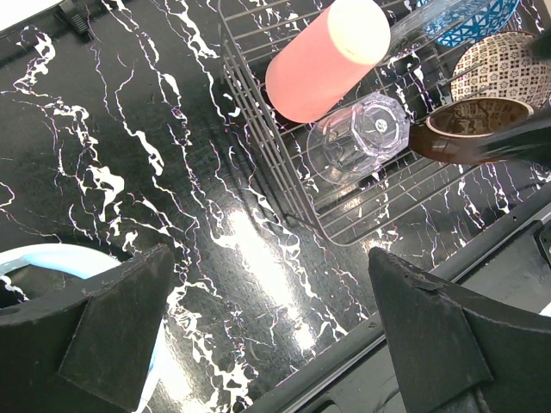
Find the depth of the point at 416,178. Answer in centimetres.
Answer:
The depth is 47.1cm.
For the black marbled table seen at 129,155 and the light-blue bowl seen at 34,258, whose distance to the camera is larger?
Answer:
the black marbled table
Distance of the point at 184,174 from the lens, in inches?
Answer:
The point at 184,174 sits about 14.6in away.
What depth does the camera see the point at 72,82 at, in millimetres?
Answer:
The camera is 344mm from the point at 72,82.
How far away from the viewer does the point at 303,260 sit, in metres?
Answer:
It's roughly 0.408m from the lens.
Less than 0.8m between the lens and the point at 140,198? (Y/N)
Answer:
Y.
